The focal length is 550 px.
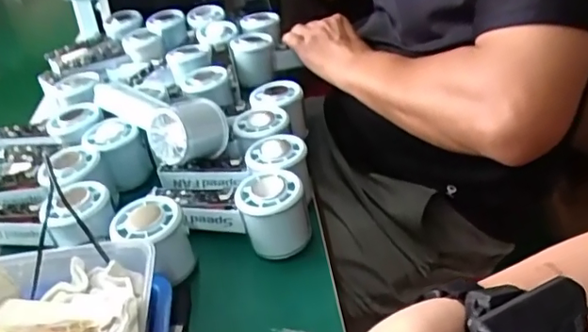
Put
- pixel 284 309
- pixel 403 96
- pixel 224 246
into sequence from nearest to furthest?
1. pixel 284 309
2. pixel 224 246
3. pixel 403 96

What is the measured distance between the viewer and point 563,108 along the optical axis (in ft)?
1.553

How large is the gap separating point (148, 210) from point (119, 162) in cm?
12.9

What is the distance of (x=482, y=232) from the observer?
2.401ft

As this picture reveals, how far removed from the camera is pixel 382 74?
1.968 feet

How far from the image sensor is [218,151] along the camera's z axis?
0.549 metres

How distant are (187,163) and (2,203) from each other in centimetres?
17.3

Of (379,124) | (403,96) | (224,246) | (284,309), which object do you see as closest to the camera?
(284,309)

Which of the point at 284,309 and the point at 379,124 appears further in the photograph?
the point at 379,124

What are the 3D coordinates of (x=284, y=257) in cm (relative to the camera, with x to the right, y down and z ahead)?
(-0.9, 7.9, 47.7)

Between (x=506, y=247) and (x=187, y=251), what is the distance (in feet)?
1.586

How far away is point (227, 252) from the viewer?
488 mm

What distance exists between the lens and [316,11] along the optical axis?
5.308 feet

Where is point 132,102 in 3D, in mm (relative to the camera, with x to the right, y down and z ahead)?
(-166, -65, 567)

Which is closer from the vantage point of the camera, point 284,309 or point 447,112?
point 284,309

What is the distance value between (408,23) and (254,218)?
1.190 feet

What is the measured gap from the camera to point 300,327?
416mm

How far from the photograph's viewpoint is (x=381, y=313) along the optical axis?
2.271ft

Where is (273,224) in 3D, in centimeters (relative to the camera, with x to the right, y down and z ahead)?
(-1.7, 4.7, 45.2)

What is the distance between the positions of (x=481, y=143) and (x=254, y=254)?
0.219m

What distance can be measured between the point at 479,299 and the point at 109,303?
235 mm

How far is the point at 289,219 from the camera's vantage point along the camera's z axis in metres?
0.454

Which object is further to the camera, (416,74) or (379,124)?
(379,124)
